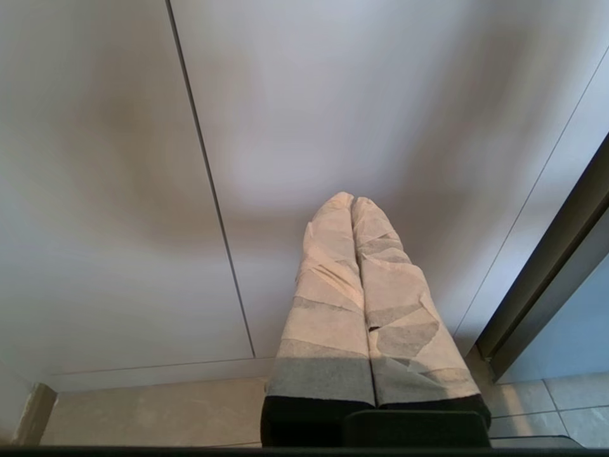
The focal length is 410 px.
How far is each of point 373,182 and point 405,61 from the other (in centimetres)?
16.7

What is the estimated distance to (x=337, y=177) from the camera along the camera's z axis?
0.530 m

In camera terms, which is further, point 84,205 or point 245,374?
point 245,374

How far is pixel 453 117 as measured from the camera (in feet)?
1.580

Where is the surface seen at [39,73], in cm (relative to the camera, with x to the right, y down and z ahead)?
(-24.3, -14.2, 38.4)

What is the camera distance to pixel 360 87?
437 mm

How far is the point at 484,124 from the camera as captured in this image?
49.6 cm

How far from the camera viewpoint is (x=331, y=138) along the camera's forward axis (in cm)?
48.3

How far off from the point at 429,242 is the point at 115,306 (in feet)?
1.733

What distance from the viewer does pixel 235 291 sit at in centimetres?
70.3

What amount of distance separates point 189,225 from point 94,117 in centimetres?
18.6

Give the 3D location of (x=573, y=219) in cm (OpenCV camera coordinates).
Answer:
(43.7, -1.4, 65.6)

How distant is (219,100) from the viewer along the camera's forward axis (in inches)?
16.85

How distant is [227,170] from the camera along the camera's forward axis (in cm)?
50.0

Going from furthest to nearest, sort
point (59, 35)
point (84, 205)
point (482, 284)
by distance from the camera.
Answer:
1. point (482, 284)
2. point (84, 205)
3. point (59, 35)

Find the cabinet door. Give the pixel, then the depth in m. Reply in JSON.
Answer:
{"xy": [353, 113], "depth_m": 0.461}

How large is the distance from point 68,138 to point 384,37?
341mm

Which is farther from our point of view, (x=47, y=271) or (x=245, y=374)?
(x=245, y=374)
